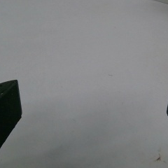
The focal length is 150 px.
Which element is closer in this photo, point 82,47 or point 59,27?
point 82,47

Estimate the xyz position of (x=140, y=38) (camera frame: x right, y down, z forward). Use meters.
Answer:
(0.086, -0.070, 0.232)

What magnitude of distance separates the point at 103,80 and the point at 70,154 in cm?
8.6

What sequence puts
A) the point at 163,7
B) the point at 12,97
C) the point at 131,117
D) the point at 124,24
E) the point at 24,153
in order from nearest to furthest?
the point at 12,97 < the point at 24,153 < the point at 131,117 < the point at 124,24 < the point at 163,7

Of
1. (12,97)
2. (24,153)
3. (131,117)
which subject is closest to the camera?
(12,97)

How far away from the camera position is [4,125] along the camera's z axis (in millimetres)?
74

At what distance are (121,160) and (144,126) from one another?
0.132ft

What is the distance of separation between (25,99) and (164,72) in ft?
0.554

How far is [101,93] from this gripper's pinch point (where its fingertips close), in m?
0.052

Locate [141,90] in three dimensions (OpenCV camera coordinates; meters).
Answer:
(0.065, 0.007, 0.170)

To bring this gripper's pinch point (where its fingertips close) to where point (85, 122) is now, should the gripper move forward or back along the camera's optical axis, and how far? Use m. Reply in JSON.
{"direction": "forward", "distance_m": 0.029}

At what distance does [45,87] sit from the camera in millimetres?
160

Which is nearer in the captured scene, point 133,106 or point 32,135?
point 32,135

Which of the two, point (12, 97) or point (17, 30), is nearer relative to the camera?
point (12, 97)

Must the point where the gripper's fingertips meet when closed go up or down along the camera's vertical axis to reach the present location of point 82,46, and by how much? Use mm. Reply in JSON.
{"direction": "up", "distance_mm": 53}

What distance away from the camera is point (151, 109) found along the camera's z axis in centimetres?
15.7

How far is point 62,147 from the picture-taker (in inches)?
4.93

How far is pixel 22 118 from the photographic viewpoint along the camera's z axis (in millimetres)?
137

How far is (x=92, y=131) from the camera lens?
136 millimetres

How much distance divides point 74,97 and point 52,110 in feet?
0.083

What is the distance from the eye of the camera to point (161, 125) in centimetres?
14.7

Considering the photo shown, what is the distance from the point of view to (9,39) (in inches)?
7.85

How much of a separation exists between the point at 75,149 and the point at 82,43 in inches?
5.42

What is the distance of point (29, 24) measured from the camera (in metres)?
0.223

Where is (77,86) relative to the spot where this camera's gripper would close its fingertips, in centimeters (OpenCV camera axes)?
(-1.6, 0.1, 5.3)

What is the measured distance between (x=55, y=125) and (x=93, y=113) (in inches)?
1.48

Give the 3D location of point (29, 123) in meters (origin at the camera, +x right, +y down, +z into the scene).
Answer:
(-0.049, 0.035, 0.135)
